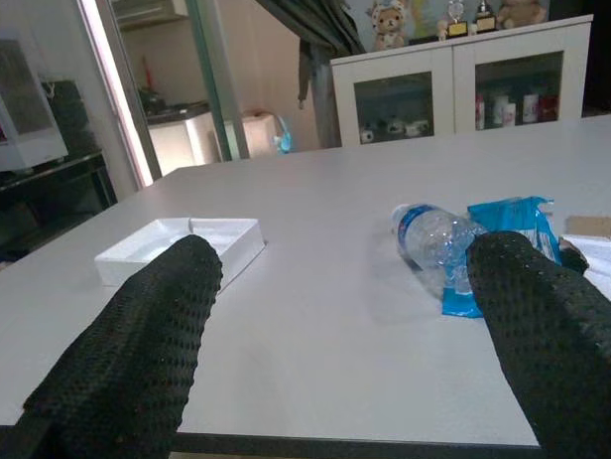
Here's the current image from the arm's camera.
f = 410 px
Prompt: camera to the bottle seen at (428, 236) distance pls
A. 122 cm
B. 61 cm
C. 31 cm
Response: C

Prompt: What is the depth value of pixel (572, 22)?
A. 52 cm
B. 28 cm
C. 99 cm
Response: C

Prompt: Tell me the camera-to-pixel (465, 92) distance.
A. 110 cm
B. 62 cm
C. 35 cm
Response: A

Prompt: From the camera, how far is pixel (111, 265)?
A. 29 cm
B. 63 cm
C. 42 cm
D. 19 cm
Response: C

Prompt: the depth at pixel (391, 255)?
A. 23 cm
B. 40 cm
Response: B

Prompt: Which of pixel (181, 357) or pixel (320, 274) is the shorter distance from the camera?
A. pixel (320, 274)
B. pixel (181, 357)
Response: B

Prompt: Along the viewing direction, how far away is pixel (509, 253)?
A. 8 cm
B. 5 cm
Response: A

